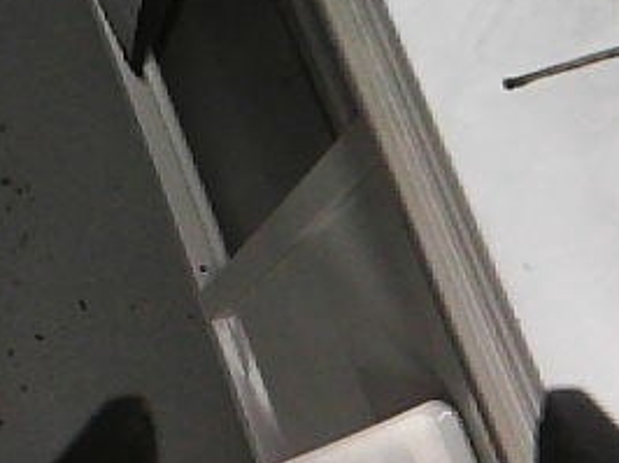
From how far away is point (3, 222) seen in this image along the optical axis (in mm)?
1122

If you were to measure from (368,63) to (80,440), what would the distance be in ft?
0.78

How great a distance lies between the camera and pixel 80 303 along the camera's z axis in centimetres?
111.9

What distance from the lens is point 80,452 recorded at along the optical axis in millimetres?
106

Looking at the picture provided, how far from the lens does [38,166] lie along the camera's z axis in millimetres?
1144

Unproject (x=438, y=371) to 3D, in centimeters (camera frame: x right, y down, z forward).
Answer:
(5.2, 5.6, 45.8)

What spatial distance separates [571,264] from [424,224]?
43 millimetres

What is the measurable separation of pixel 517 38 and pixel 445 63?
2.3 cm

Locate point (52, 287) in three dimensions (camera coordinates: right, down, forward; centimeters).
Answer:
(-24.7, 5.3, 111.7)

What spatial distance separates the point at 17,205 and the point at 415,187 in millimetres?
865

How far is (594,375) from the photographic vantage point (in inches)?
11.91

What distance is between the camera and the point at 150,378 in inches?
44.03

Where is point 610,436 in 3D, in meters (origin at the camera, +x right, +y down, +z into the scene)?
(0.026, 0.017, 0.097)

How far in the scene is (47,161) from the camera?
114.7 centimetres

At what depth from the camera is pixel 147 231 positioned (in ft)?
3.78

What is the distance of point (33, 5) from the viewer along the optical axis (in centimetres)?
118.3
